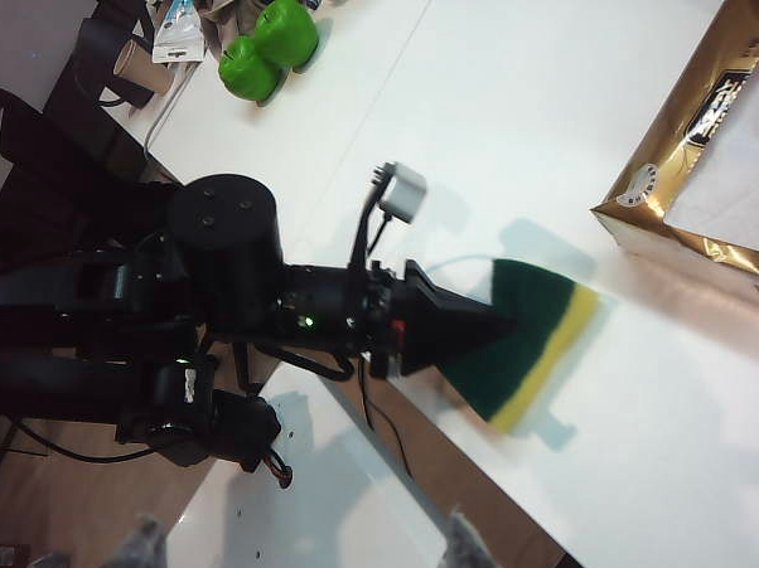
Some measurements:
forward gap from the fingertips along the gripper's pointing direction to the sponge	0.249 m
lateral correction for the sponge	0.111 m to the right
